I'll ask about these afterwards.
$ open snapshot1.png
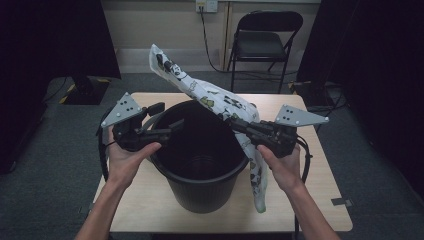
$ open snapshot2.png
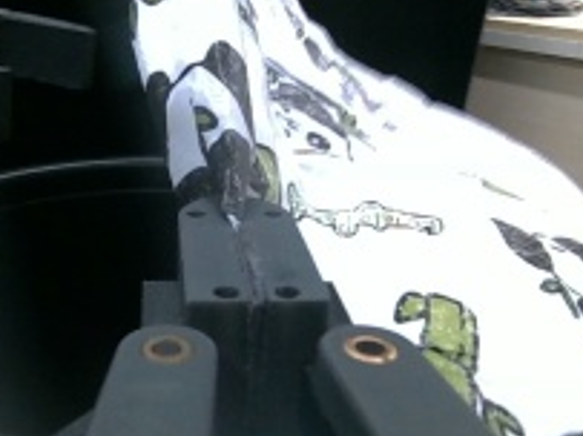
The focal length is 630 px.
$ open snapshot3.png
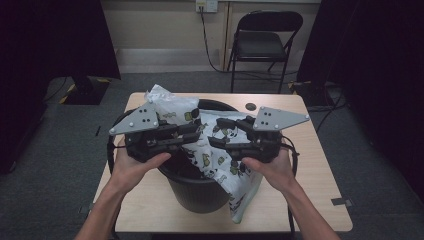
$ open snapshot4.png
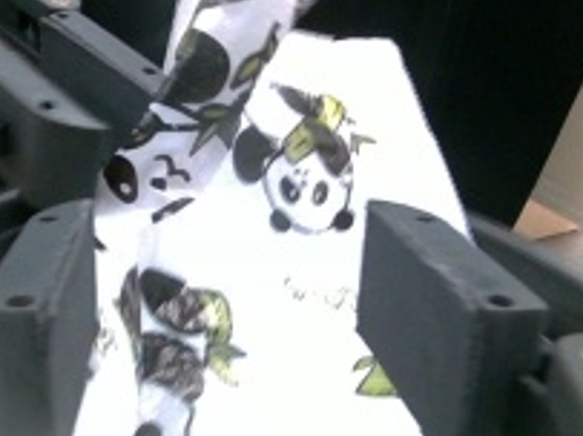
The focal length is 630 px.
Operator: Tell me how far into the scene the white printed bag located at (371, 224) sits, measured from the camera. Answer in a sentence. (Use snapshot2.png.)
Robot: The camera is 6.4 inches from the white printed bag located at (371, 224).
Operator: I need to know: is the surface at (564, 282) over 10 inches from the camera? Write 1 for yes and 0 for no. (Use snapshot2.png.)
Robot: 0
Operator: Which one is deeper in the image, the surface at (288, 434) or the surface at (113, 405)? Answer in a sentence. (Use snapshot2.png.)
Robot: I think the surface at (288, 434).
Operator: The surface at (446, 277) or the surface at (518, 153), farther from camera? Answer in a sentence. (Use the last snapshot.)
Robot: That would be the surface at (518, 153).
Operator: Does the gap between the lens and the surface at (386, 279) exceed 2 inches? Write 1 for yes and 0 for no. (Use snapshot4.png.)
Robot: 1
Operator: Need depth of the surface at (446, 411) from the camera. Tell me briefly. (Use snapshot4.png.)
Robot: 3.5 inches or so.
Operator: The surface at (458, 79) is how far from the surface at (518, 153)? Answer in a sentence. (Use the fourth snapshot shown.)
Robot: They're about 9.1 inches apart.
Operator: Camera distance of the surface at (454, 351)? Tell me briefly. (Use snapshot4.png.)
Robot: Close to 3.4 inches.
